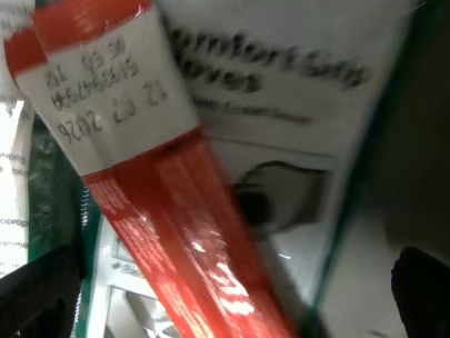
How far left/right must the TCP travel to sit in line with the long red packet? -> left: 2.5 cm
Does the hand have to go higher or lower in its camera image to point at the long red packet? -> up
